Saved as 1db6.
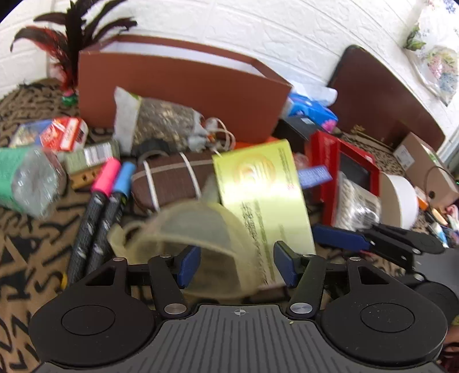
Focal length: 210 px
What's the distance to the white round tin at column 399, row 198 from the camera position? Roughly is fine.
about 24 cm
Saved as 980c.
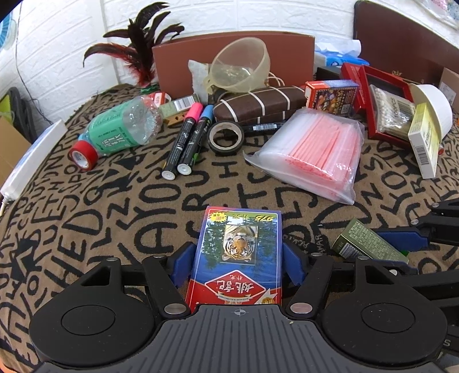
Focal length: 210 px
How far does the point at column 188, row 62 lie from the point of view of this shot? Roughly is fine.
about 30 cm
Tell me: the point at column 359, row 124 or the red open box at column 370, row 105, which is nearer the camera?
the point at column 359, row 124
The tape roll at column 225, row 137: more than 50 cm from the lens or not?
no
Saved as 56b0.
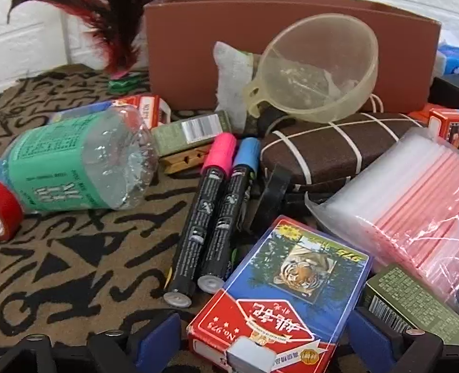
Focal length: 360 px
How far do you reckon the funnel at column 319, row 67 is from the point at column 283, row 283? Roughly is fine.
about 19 cm
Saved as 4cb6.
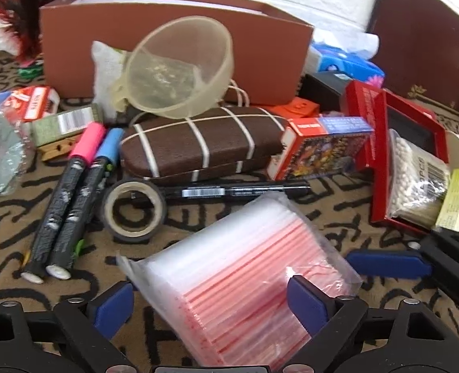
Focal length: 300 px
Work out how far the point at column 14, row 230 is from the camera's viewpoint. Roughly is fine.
about 16 cm
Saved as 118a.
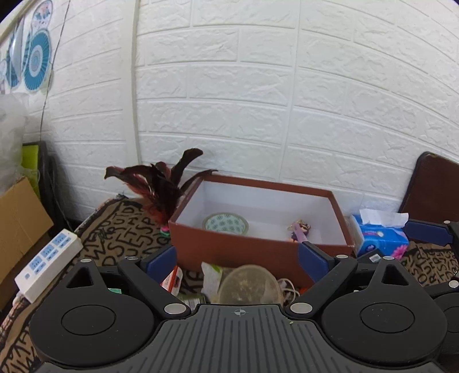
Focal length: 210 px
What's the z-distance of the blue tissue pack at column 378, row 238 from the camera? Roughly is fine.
about 37 cm
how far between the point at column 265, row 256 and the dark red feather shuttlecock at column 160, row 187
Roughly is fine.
about 21 cm
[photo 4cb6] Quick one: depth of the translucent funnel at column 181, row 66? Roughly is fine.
about 26 cm
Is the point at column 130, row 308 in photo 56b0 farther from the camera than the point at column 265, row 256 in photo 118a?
no
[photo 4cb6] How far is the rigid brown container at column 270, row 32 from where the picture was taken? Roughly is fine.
about 28 cm
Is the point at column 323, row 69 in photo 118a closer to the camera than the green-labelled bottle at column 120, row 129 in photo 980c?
no
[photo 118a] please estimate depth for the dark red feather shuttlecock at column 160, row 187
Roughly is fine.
about 36 cm
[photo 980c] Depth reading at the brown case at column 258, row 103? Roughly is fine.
about 25 cm
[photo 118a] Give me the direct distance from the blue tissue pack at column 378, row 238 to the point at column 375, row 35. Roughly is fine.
about 41 cm
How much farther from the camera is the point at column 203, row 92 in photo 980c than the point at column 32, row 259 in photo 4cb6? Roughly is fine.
16 cm
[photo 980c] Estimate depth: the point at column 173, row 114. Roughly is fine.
about 28 cm
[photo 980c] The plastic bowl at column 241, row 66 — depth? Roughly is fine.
about 29 cm
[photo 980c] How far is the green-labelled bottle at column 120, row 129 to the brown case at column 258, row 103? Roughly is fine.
about 18 cm
